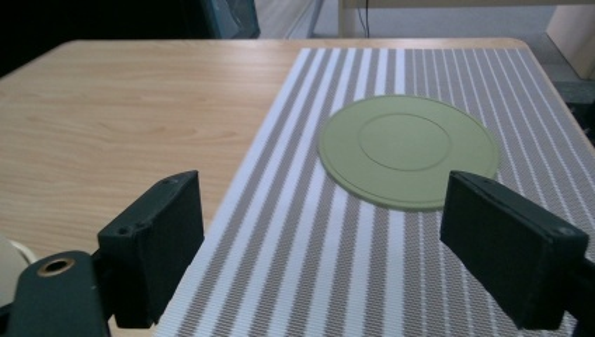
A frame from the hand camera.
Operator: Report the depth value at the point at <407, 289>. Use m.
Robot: Estimated at 0.195 metres.
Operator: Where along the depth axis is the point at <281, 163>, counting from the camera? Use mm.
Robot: Looks like 290 millimetres.
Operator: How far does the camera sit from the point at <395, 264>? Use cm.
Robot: It's roughly 20.8 centimetres from the lens.
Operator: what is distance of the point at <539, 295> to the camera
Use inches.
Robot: I'd say 2.5 inches.
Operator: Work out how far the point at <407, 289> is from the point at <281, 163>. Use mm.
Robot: approx 153 millimetres
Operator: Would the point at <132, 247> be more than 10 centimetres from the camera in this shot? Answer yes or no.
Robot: No
